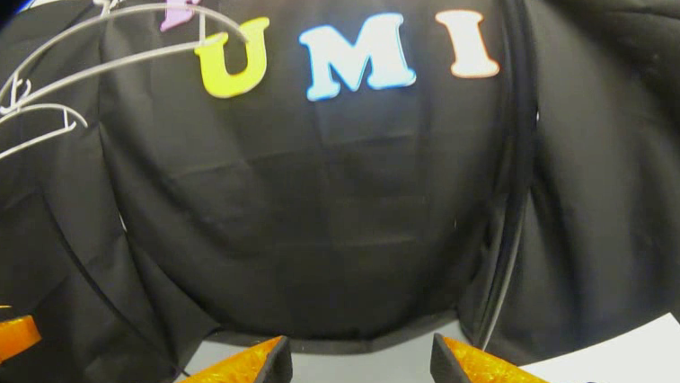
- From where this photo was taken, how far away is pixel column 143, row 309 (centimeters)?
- It's 89.6 cm away.
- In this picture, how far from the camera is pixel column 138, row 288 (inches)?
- Estimated at 35.9 in.
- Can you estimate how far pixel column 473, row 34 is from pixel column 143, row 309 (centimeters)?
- 165.8 cm or so.
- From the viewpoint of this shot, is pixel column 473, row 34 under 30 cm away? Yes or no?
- no
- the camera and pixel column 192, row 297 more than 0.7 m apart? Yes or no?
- yes
